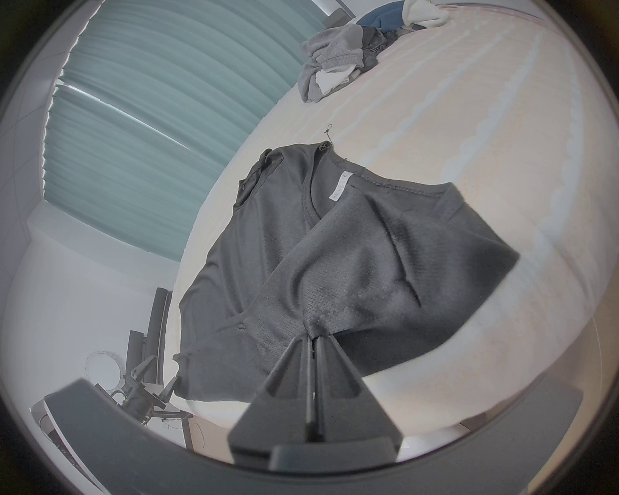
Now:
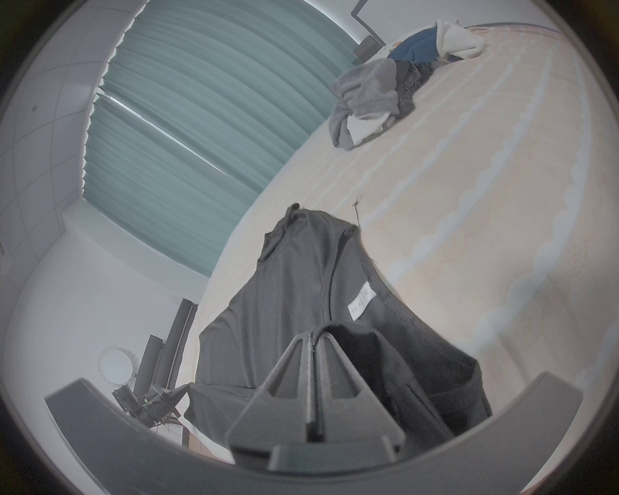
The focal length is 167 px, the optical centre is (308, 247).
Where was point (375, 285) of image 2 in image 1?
[351, 169]
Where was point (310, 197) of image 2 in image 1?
[283, 143]
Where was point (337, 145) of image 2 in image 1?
[306, 100]
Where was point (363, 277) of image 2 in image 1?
[339, 172]
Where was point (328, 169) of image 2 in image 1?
[298, 119]
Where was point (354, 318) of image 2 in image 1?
[336, 199]
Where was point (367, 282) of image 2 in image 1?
[343, 172]
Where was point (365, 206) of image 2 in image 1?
[335, 130]
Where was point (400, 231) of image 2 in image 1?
[367, 136]
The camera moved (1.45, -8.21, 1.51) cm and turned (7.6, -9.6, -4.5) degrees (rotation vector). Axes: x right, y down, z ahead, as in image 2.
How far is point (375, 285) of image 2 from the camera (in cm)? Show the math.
Match in image 1: (351, 169)
Lens distortion: small
With the camera's turn undone = (351, 169) rotated by (-7.6, 9.6, 4.5) degrees = (385, 195)
Shift in y = 195 - 285 = -90 px
Pixels from centre = 195 - 247 = -52 px
Depth = (focal length · move down - pixels from centre · move ahead) / shift = (167 · (-8.21) - (-52) · 1.51) / (-90) = (-1371.07 - (-78.52)) / (-90) = -1292.55 / (-90) = 14.4 cm
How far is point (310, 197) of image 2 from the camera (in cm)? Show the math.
Match in image 1: (283, 143)
Lens distortion: too large to triangulate
Estimated depth ≈ 36.4 cm
